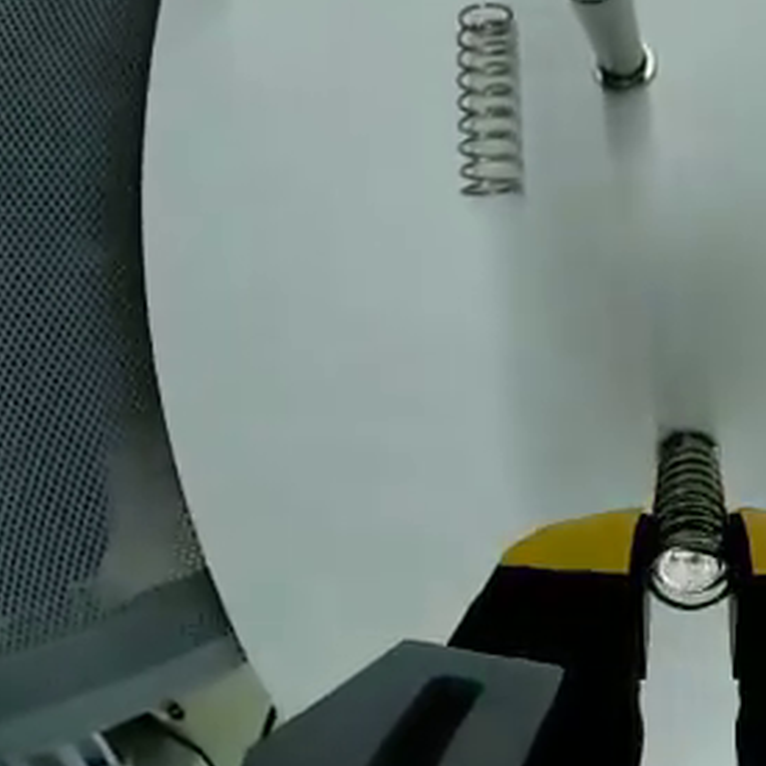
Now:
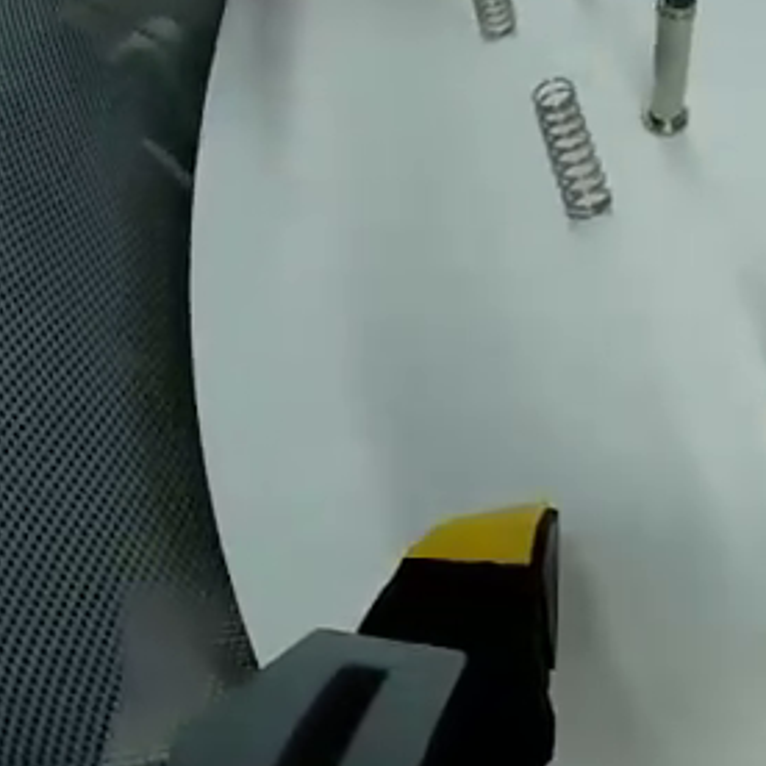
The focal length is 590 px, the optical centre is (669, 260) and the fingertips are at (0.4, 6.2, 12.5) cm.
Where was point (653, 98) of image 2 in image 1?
[604, 49]
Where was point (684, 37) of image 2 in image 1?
[621, 10]
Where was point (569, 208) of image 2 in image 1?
[465, 178]
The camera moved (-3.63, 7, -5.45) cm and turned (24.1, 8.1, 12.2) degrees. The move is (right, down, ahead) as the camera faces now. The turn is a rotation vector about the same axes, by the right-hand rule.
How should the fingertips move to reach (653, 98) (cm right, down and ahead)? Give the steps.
In image 1: (604, 49)
Lens distortion: small
Corrected for the turn = (604, 49) rotated by (-24.1, -8.1, -12.2) degrees = (506, 329)
Parallax in y = 329 − 98 = 231 px
Pixels from centre = 329 − 260 = 69 px
Depth = (focal length × move down − pixels from centre × move ahead) ÷ parallax = (590 × 7 − 69 × (-5.45)) ÷ 231 = (4130 − (-376.05)) ÷ 231 = 4506.05 ÷ 231 = 19.5 cm
Right of the camera = (x − centre x) × depth ÷ focal length = (653 − 669) × 19.5 ÷ 590 = -0.5 cm
Down from the camera = (y − centre y) × depth ÷ focal length = (98 − 260) × 19.5 ÷ 590 = -5.4 cm
Offset = (right, down, depth) − fingertips = (-0.5, -5.4, 19.5) − (0.4, 6.2, 12.5) = (-0.9, -11.6, 7.0) cm
Would closing now pinch that exact spot? no
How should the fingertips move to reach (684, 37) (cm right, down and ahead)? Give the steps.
In image 1: (621, 10)
Lens distortion: noticeable, but triangulation still works here
Corrected for the turn = (621, 10) rotated by (-24.1, -8.1, -12.2) degrees = (518, 291)
Parallax in y = 291 − 37 = 254 px
Pixels from centre = 291 − 260 = 31 px
Depth = (focal length × move down − pixels from centre × move ahead) ÷ parallax = (590 × 7 − 31 × (-5.45)) ÷ 254 = (4130 − (-168.95)) ÷ 254 = 4298.95 ÷ 254 = 16.9 cm
Right of the camera ≈ 0.4 cm
Down from the camera ≈ -6.7 cm
Offset = (right, down, depth) − fingertips = (0.4, -6.7, 16.9) − (0.4, 6.2, 12.5) = (0.0, -12.9, 4.4) cm
Would closing now pinch that exact spot? no
